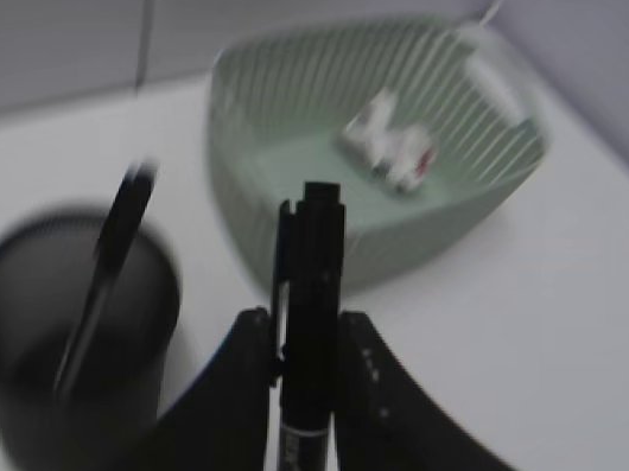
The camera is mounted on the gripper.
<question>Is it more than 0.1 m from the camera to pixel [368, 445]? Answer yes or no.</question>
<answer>no</answer>
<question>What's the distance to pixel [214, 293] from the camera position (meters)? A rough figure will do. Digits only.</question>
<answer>0.37</answer>
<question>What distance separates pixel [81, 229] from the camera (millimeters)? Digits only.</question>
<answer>270</answer>
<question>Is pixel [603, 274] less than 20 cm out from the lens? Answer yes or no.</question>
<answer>no</answer>
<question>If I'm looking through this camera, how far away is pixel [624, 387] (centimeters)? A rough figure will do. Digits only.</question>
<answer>41</answer>
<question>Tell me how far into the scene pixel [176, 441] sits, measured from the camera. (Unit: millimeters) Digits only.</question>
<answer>75</answer>
